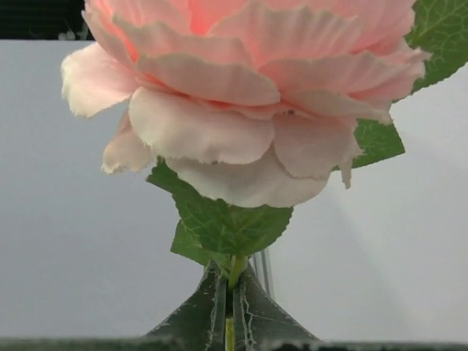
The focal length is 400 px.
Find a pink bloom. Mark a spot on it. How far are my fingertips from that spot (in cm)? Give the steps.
Where the fingertips would meet: pixel (230, 266), depth ≈ 15.0 cm
Pink bloom: pixel (249, 78), depth ≈ 7.8 cm
Forward = object depth − fingertip depth = 7.8 − 15.0 = -7.2 cm
Right of the fingertips ≈ 0.4 cm
Down from the fingertips ≈ -4.5 cm
Total distance = √(forward² + right² + down²) = √((-7.2)² + 0.4² + (-4.5)²) = 8.5 cm
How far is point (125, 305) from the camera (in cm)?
78.8
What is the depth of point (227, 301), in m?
0.108
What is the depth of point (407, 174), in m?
0.516
